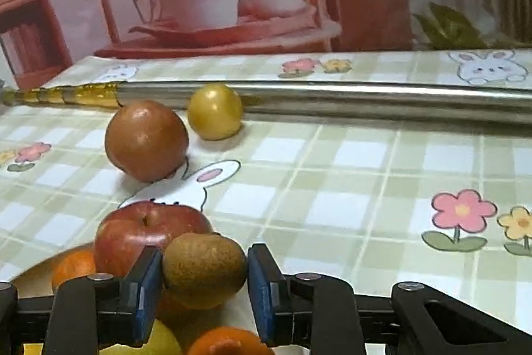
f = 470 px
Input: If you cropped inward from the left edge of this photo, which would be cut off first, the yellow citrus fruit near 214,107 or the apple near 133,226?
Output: the apple
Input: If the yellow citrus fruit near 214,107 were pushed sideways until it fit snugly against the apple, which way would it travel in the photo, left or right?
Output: left
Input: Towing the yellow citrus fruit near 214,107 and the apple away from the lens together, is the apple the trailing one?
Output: yes
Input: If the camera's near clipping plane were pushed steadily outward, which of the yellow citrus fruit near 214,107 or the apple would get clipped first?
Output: the apple
